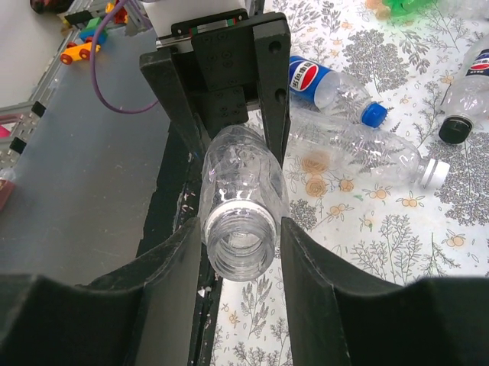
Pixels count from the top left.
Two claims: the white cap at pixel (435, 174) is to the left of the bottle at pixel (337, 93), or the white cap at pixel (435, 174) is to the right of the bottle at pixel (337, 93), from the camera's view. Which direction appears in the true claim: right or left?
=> right
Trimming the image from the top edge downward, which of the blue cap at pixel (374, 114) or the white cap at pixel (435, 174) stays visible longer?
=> the white cap
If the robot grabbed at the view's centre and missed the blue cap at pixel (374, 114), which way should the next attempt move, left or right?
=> right
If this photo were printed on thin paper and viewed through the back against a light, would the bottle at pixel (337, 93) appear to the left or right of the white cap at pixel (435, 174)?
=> right
